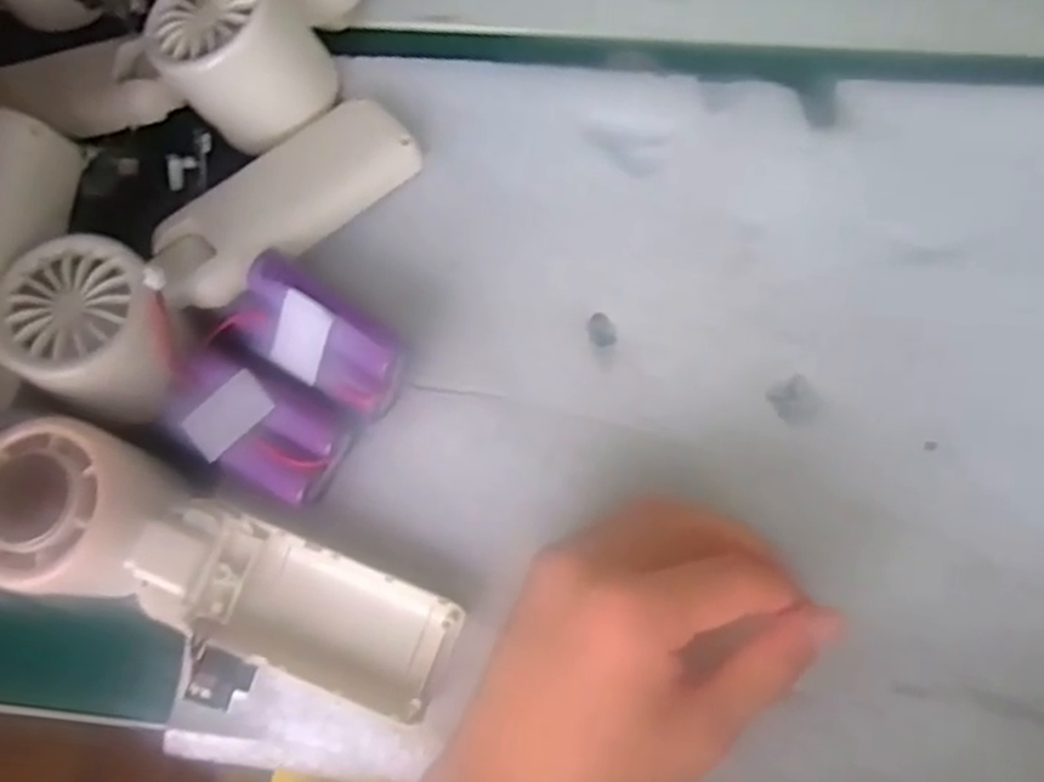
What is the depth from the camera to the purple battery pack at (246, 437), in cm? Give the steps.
Opposite edges: (180, 384), (337, 465)
True size parallel to the image plane: about 6.3 cm
Apparent size = sqrt((337 - 180)^2 + (465 - 384)^2) = 177 px
Focal length: about 820 px
Distance from the camera = focal length * true size / apparent size = 820 * 6.3 / 177 = 29.2 cm
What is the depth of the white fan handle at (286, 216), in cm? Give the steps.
Opposite edges: (162, 293), (405, 128)
True size parallel to the image plane: about 11.3 cm
Apparent size = sqrt((405 - 162)^2 + (293 - 128)^2) = 294 px
Distance from the camera = focal length * true size / apparent size = 820 * 11.3 / 294 = 31.5 cm
